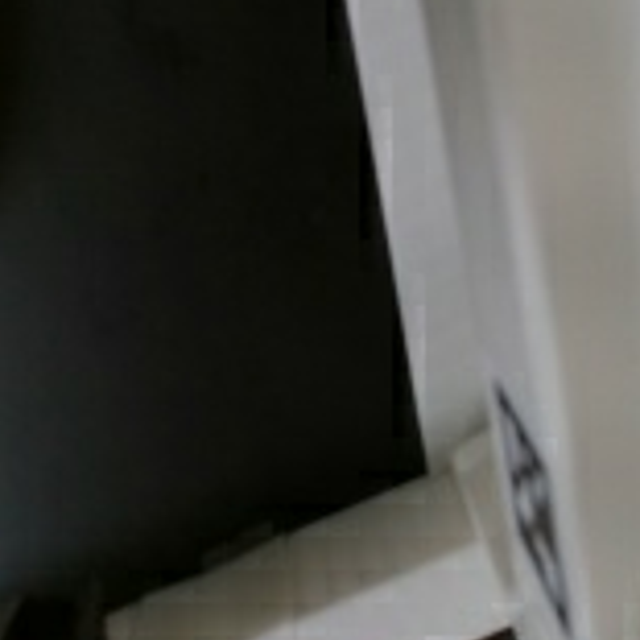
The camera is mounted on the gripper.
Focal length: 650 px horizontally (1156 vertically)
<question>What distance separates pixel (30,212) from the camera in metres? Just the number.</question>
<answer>0.201</answer>
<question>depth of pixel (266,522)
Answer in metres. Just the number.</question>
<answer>0.230</answer>
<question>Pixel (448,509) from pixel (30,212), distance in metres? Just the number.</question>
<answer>0.144</answer>
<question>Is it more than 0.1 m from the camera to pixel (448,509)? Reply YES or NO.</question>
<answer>YES</answer>
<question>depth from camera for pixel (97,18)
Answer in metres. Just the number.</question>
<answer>0.192</answer>
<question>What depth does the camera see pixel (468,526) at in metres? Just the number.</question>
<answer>0.218</answer>
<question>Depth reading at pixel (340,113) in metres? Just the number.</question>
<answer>0.206</answer>
